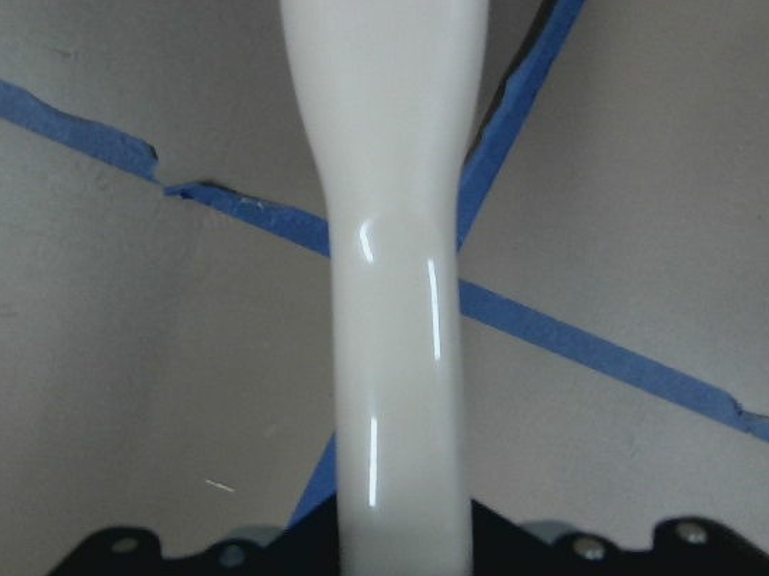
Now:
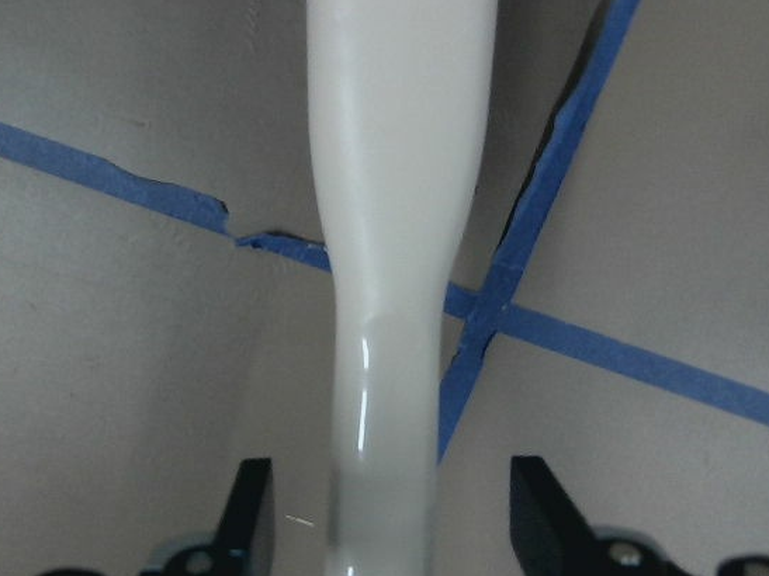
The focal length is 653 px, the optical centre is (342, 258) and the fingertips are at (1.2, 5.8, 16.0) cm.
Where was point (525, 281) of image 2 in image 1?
[464, 252]
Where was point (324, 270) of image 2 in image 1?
[257, 227]
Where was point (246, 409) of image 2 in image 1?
[169, 371]
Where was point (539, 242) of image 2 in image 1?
[481, 212]
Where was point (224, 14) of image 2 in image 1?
out of view
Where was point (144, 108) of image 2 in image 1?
[69, 37]
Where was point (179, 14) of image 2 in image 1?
out of view
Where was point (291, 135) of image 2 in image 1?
[229, 79]
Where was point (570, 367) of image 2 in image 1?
[502, 342]
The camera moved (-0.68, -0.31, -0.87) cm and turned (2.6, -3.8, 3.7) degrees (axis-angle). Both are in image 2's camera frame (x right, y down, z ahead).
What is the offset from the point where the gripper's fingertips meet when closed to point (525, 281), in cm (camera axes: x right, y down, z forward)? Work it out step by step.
In image 1: (464, 252)
Lens distortion: small
Corrected for the turn = (464, 252) rotated by (-2.6, 3.8, -3.7) degrees = (510, 272)
Disparity in x = 510 - 525 = -15 px
Pixels from centre = 510 - 342 = 168 px
Depth = (focal length * move right - pixels from centre * move ahead) / disparity = (653 * (-0.68) - 168 * (-0.87)) / (-15) = (-444.04 - (-146.16)) / (-15) = -297.88 / (-15) = 19.9 cm
Right of the camera = (x - centre x) * depth / focal length = (525 - 342) * 19.9 / 653 = 5.6 cm
Down from the camera = (y - centre y) * depth / focal length = (281 - 258) * 19.9 / 653 = 0.7 cm
From the fingertips = (right, down, depth) - fingertips = (5.6, 0.7, 19.9) - (1.2, 5.8, 16.0) = (4.4, -5.1, 3.9) cm
Would the fingertips close on that exact spot? no
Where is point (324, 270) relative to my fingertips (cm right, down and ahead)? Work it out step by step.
In image 1: (257, 227)
Lens distortion: small
Corrected for the turn = (257, 227) rotated by (-2.6, 3.8, -3.7) degrees = (300, 261)
Disparity in x = 300 - 324 = -24 px
Pixels from centre = 300 - 342 = -42 px
Depth = (focal length * move right - pixels from centre * move ahead) / disparity = (653 * (-0.68) - (-42) * (-0.87)) / (-24) = (-444.04 - 36.54) / (-24) = -480.58 / (-24) = 20.0 cm
Right of the camera = (x - centre x) * depth / focal length = (324 - 342) * 20.0 / 653 = -0.6 cm
Down from the camera = (y - centre y) * depth / focal length = (270 - 258) * 20.0 / 653 = 0.4 cm
From the fingertips = (right, down, depth) - fingertips = (-0.6, 0.4, 20.0) - (1.2, 5.8, 16.0) = (-1.8, -5.4, 4.0) cm
Would the fingertips close on that exact spot? no
